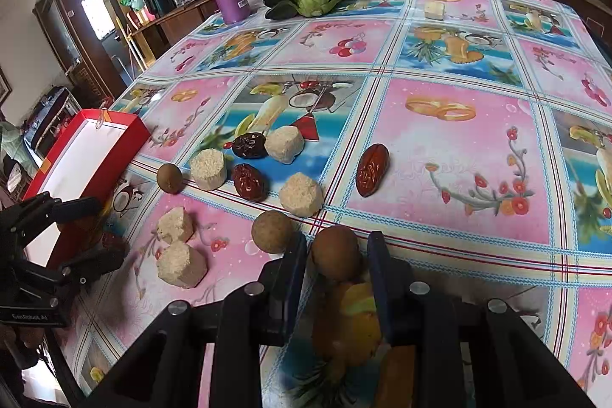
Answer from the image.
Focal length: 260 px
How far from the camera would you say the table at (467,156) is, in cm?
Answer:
14.9cm
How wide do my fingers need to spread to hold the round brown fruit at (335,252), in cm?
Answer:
2.1cm
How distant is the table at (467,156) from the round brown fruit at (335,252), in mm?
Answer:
102mm
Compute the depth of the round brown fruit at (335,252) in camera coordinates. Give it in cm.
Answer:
10.9cm
